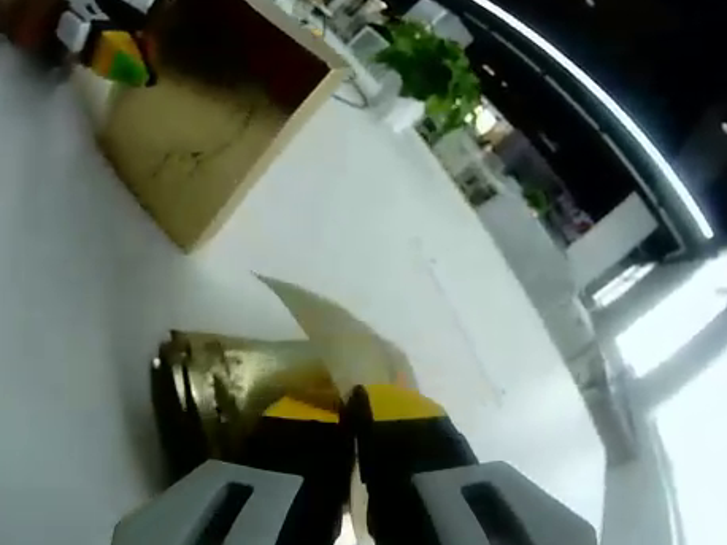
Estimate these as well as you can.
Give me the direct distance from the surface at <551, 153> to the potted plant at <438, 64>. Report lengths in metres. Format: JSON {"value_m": 5.191}
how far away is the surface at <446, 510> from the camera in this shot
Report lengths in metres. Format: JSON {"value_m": 0.052}
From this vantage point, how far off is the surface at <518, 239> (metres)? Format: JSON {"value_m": 1.087}
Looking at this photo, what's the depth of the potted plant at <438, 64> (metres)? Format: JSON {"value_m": 0.723}
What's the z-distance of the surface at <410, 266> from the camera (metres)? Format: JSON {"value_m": 0.449}
